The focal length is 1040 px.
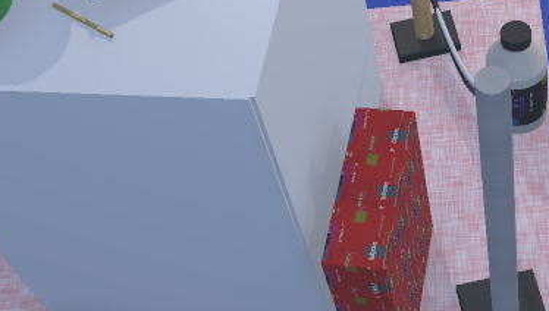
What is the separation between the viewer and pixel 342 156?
3.190 ft

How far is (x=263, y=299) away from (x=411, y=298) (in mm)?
134

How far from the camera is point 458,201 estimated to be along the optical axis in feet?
3.461

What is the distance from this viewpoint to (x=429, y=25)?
3.774ft

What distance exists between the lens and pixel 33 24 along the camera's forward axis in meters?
0.777

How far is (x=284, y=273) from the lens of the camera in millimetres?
899

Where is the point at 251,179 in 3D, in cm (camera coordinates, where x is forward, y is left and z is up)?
(77.9, 1.7, -1.8)

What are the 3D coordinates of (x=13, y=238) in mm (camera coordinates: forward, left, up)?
(942, 230, -73)

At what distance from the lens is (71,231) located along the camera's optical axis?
908 mm

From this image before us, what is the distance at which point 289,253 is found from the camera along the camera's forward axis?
0.865 meters

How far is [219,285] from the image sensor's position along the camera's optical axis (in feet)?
3.092

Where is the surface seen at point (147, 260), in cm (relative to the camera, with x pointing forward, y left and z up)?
(92.8, 11.1, -9.2)

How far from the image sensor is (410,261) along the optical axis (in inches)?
36.30
